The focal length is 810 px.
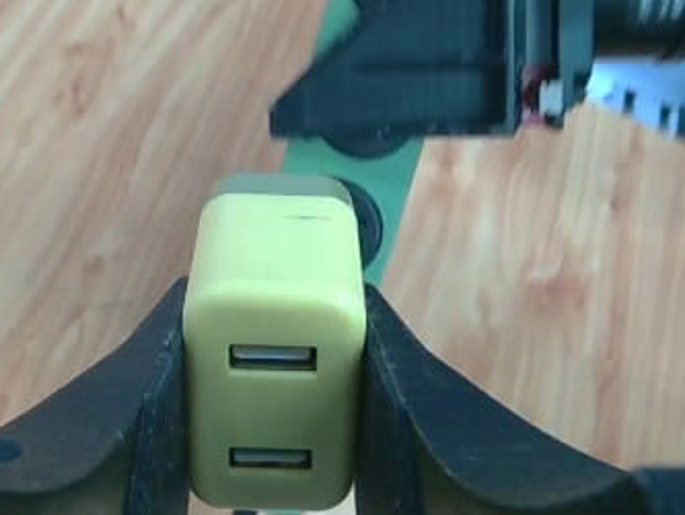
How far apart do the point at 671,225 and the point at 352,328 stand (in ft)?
1.604

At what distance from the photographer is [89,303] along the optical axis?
1.351 ft

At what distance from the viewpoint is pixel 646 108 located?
2.017 feet

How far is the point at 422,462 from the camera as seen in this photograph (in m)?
0.077

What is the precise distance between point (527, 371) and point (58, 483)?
1.428ft

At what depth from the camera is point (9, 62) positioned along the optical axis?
45.0 centimetres

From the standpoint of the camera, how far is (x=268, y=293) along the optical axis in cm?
11.2

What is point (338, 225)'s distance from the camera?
5.04 inches

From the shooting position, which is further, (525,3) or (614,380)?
(614,380)

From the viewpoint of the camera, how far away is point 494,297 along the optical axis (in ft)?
1.598

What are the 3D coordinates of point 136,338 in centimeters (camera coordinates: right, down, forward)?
(-3.0, 1.2, 11.6)

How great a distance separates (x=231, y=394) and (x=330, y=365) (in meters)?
0.015

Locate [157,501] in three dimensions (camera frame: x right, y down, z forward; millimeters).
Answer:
(-21, 27, 91)

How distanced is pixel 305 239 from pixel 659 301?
45.0 centimetres

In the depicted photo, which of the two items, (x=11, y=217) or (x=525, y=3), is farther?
(x=11, y=217)

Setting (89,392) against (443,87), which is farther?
(443,87)

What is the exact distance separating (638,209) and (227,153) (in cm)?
27.7

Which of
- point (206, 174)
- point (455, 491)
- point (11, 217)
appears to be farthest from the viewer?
point (206, 174)

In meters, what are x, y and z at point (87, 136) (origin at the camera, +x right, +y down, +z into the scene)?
(-0.146, -0.069, 0.447)

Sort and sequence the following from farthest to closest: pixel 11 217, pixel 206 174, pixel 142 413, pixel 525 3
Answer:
pixel 206 174
pixel 11 217
pixel 525 3
pixel 142 413

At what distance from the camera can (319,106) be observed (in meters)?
0.265

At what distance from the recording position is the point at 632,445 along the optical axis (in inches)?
18.72

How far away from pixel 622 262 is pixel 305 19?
0.848ft
